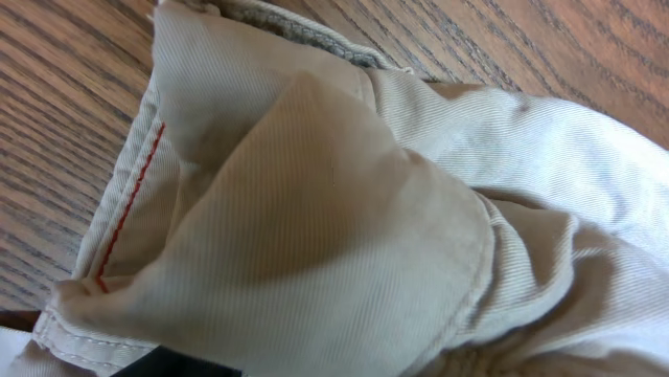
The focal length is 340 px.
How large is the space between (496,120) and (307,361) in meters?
0.07

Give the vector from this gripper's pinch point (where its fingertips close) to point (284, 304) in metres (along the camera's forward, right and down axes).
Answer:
(-0.041, -0.007, -0.015)

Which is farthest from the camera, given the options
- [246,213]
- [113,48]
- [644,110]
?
[644,110]

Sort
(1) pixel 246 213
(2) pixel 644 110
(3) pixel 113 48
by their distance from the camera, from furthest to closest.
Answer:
(2) pixel 644 110, (3) pixel 113 48, (1) pixel 246 213

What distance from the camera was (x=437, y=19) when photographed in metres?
0.09

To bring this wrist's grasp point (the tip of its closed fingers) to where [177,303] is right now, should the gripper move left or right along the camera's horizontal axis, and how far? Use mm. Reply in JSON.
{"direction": "left", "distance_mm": 25}

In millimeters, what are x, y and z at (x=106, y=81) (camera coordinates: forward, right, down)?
(84, -57, -27)

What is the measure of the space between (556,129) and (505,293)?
0.06m

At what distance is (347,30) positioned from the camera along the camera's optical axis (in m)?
0.09

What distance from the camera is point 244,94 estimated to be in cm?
6.6

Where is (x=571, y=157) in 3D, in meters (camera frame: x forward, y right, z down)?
(0.098, 0.069, -0.009)

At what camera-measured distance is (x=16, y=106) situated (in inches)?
3.22

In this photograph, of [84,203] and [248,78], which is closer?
[248,78]

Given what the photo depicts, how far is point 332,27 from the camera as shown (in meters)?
0.09

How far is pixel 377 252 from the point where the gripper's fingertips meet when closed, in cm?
4.5

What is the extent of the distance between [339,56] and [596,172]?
8.4 cm

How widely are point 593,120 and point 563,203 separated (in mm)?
26

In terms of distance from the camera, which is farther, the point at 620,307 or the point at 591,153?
the point at 591,153

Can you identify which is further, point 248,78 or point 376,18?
point 376,18

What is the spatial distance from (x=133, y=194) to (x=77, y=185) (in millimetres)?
15

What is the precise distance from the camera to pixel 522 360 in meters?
0.07

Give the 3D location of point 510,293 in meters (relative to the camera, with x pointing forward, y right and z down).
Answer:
(0.068, 0.035, 0.021)

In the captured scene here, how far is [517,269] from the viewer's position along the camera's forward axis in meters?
0.07

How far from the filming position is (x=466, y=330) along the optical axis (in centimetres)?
7.0

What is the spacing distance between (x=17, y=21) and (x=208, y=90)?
0.05m

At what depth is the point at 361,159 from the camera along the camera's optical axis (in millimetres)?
62
